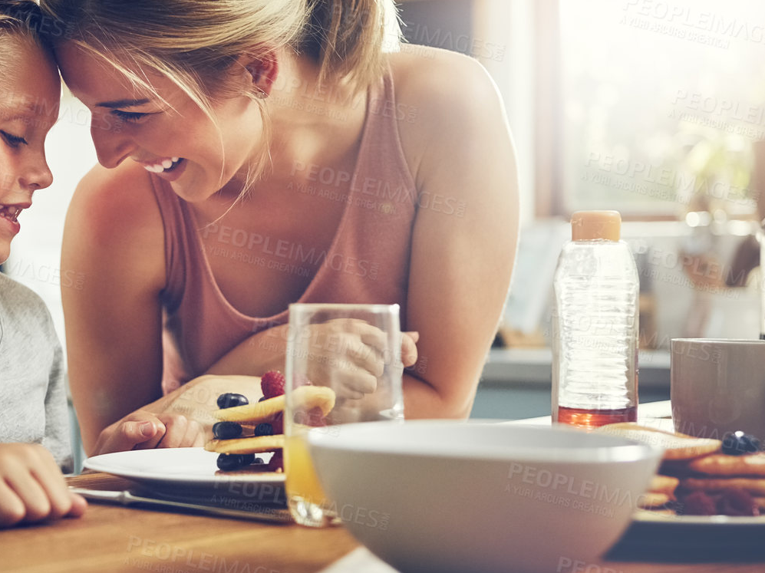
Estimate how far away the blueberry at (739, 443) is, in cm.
70.6
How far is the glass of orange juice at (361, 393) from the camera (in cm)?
68.5
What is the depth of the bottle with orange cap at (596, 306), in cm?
106.6
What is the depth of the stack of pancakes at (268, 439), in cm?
82.3
